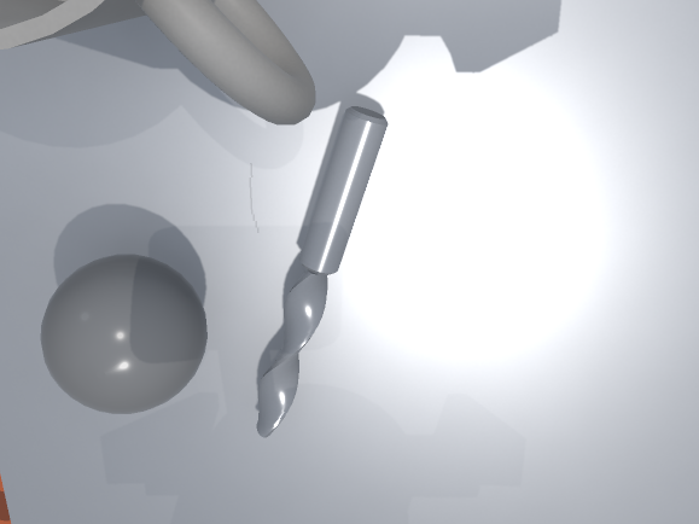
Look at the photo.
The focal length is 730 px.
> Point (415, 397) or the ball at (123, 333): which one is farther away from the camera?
The more distant is point (415, 397).
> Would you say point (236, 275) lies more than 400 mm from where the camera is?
no
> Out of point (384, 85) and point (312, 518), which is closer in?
Looks like point (384, 85).
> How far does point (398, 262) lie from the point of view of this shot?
It's 213 mm away.
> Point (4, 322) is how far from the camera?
Depth: 222 mm.
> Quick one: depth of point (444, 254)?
212 mm or so.
